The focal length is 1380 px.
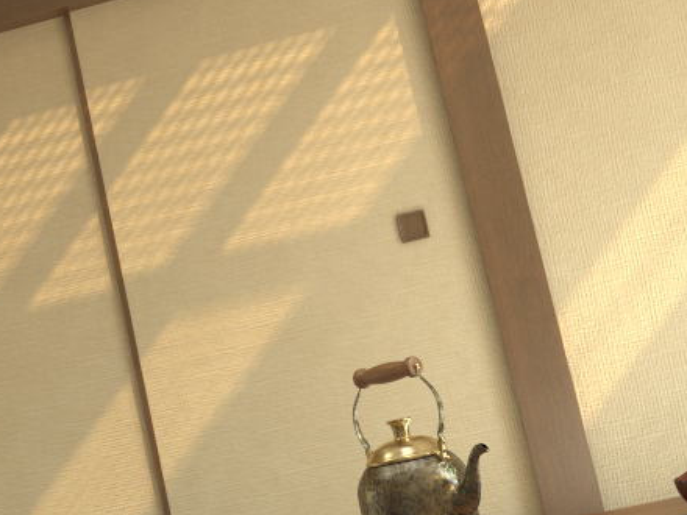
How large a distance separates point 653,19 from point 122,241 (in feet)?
6.64

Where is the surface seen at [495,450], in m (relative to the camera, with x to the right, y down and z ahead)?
(0.51, 0.65, 4.78)

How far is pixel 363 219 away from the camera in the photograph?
16.1 ft

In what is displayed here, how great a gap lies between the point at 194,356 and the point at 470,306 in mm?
991

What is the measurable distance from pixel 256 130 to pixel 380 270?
674mm

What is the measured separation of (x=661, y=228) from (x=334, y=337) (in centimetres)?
117

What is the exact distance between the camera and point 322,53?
4.96 metres

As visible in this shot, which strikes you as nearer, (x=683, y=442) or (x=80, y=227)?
(x=683, y=442)

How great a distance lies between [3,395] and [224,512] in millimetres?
924

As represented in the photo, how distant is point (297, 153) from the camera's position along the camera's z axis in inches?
194

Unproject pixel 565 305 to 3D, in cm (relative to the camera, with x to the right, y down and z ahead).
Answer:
(75, 16, 478)

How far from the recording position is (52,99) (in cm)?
509

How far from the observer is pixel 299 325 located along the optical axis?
16.0 feet

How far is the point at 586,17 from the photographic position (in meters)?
4.85

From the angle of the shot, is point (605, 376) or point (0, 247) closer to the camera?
point (605, 376)

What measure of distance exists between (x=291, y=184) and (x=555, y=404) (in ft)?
3.90

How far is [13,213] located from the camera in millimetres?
5074

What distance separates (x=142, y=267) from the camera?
4974 millimetres

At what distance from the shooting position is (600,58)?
483 centimetres

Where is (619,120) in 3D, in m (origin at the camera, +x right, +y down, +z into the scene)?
(0.94, -0.47, 4.81)
